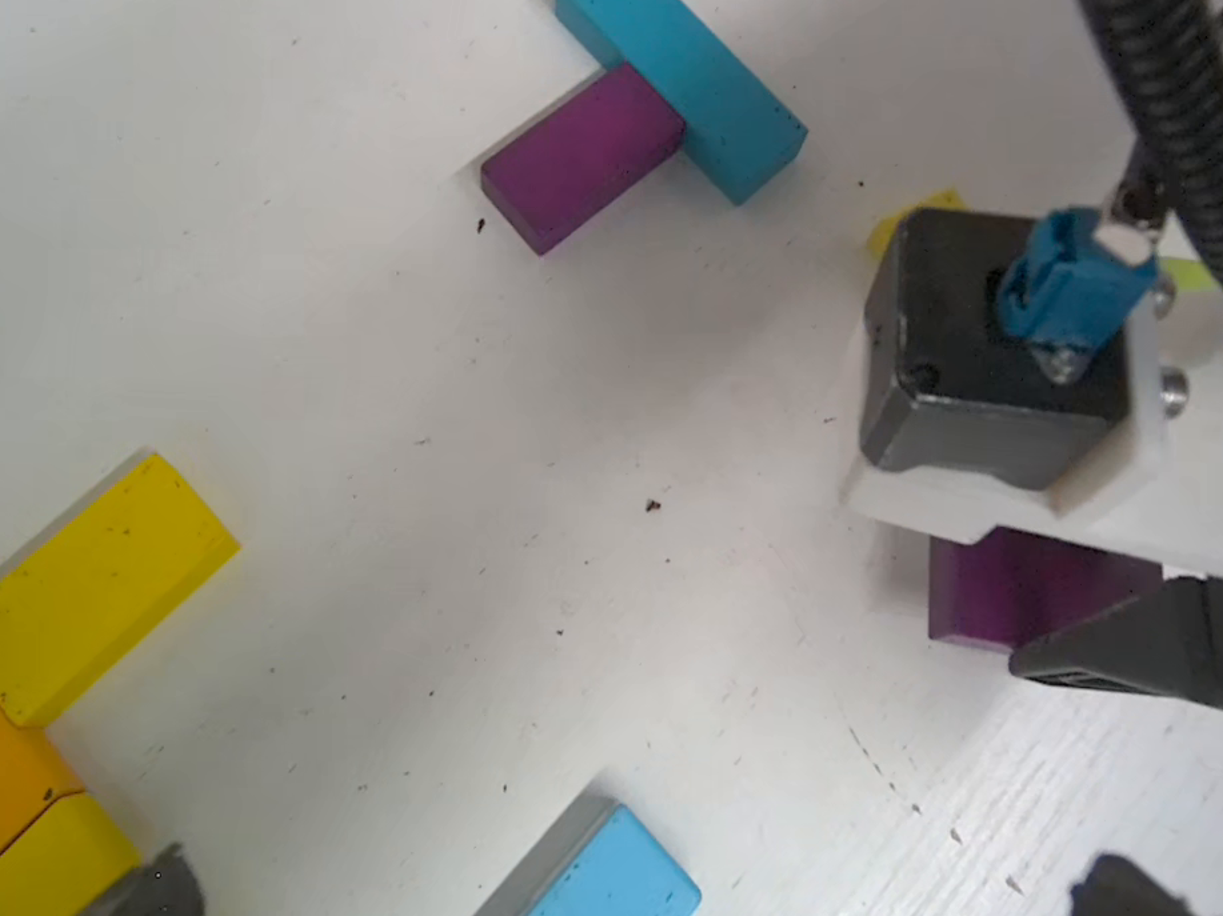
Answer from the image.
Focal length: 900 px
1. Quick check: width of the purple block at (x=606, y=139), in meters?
0.031
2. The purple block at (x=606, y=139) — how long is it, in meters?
0.061
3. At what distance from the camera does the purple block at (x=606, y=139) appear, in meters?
0.276
